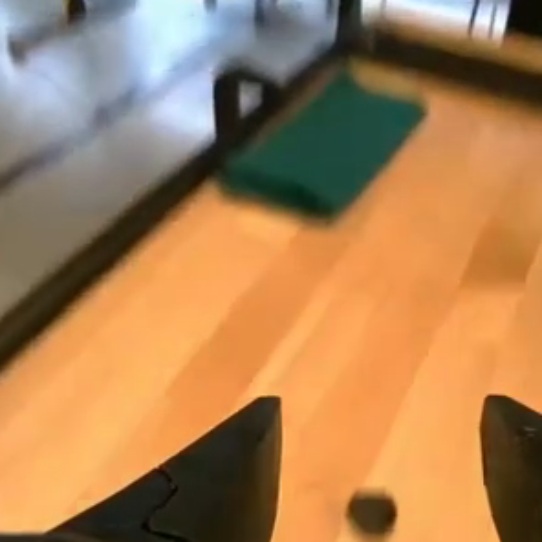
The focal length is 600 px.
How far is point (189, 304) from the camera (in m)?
0.429
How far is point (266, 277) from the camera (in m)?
0.455
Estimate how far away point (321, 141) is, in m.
0.569
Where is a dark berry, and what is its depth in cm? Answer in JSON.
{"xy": [370, 511], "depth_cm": 33.1}
